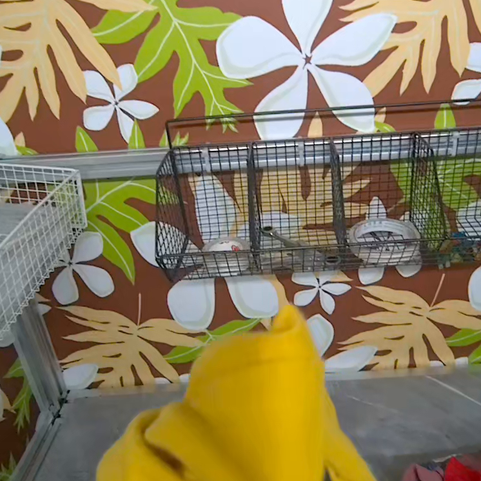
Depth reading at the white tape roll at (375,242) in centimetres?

55.6 cm.

